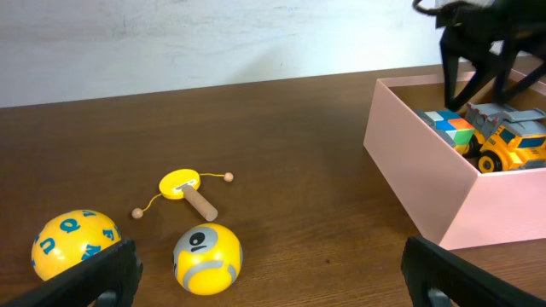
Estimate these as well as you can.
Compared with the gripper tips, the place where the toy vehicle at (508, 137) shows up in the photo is higher.
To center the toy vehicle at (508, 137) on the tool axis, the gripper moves 27.2 cm to the right and 5.0 cm down.
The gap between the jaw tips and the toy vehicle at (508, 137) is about 35.5 cm.
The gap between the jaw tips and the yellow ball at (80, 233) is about 20.5 cm.
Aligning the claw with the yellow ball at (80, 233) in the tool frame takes 15.7 cm to the left and 8.4 cm down.
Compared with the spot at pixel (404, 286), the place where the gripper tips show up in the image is higher.
